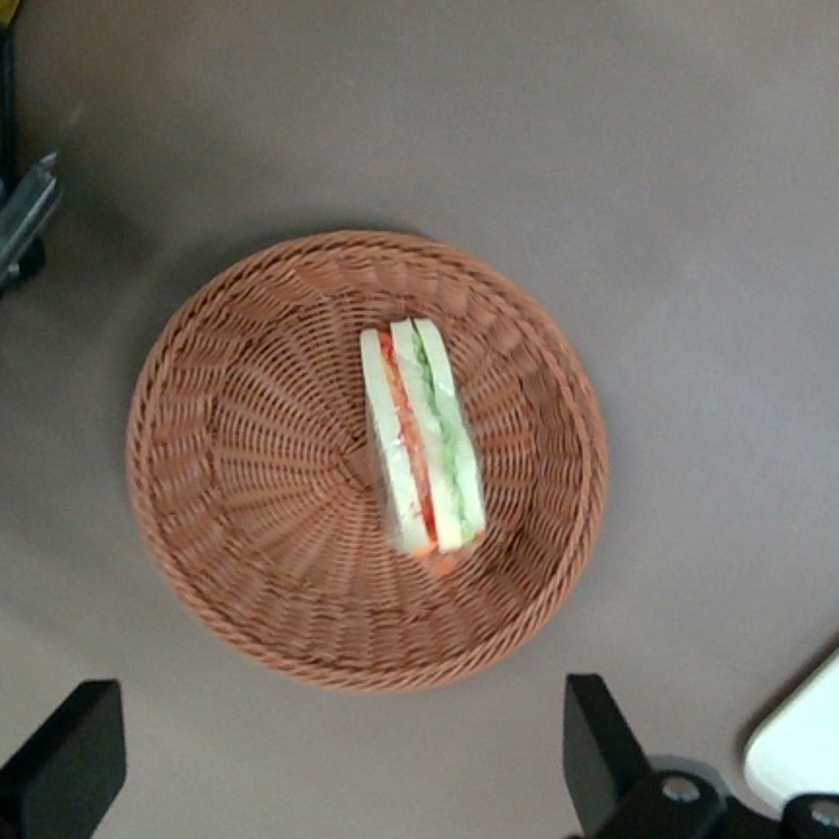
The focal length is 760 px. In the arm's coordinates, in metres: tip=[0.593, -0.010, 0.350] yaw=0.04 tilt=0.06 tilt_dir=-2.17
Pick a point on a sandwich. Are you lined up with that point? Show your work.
Sandwich: at (422, 437)
Going straight down, the gripper lands at: (439, 434)
Error right in the picture: about -0.009 m
Error up in the picture: about -0.002 m
Picture right, in the arm's axes = (cos(yaw), sin(yaw)) = (cos(0.04), sin(0.04)) = (0.999, 0.040)
Picture up, in the arm's axes = (-sin(yaw), cos(yaw)) = (-0.040, 0.999)
Move = error right * picture right + error up * picture up = -0.009 * (0.999, 0.040) + (-0.002) * (-0.040, 0.999) = (-0.009, -0.002) m
New position = tip + move = (0.593, -0.010) + (-0.009, -0.002) = (0.584, -0.012) m
Length of the move = sqrt((-0.009)^2 + (-0.002)^2) = 0.009 m
Lined up (within 0.02 m)? 0.009 < 0.02, so yes
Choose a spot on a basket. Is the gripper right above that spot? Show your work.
Basket: at (230, 523)
Going straight down, the gripper lands at: (439, 434)
Error right in the picture: about -0.147 m
Error up in the picture: about -0.079 m
Picture right, in the arm's axes = (cos(yaw), sin(yaw)) = (cos(0.04), sin(0.04)) = (0.999, 0.040)
Picture up, in the arm's axes = (-sin(yaw), cos(yaw)) = (-0.040, 0.999)
Move = error right * picture right + error up * picture up = -0.147 * (0.999, 0.040) + (-0.079) * (-0.040, 0.999) = (-0.144, -0.085) m
New position = tip + move = (0.593, -0.010) + (-0.144, -0.085) = (0.449, -0.095) m
Length of the move = sqrt((-0.144)^2 + (-0.085)^2) = 0.167 m
Lined up (within 0.02 m)? 0.167 >= 0.02, so no
